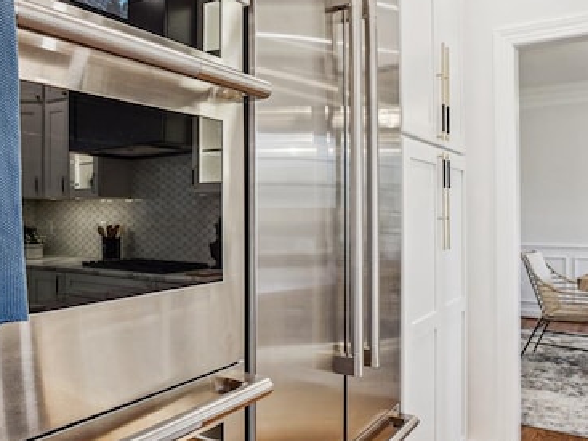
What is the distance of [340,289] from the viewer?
58.3 inches

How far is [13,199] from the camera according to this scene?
587mm

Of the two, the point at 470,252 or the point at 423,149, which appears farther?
the point at 470,252

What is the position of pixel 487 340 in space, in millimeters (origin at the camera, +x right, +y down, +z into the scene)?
(912, 571, 2802)

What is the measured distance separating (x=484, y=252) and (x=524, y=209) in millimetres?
4709

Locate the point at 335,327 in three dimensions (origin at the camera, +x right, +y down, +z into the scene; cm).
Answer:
(10, 27, 145)

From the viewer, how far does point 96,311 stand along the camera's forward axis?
79 cm

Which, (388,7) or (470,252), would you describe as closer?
(388,7)

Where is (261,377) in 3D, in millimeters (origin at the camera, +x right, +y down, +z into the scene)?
(-63, 297, 1067)

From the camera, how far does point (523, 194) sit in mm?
7155

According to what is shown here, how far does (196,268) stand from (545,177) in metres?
6.83

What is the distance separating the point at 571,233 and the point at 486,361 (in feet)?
15.5

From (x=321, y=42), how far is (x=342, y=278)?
0.60 meters

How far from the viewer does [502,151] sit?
277 centimetres

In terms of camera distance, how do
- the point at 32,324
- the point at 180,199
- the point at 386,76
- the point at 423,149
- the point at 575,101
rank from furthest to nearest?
the point at 575,101 > the point at 423,149 > the point at 386,76 > the point at 180,199 > the point at 32,324

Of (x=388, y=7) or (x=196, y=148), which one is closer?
(x=196, y=148)

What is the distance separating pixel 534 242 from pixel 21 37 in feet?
23.7

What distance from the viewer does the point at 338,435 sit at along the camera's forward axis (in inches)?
58.2

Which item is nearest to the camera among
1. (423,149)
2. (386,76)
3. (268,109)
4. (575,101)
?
(268,109)

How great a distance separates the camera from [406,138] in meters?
1.98

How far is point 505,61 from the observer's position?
2769 millimetres

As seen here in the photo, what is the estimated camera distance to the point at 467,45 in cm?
286

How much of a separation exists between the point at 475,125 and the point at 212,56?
81.3 inches
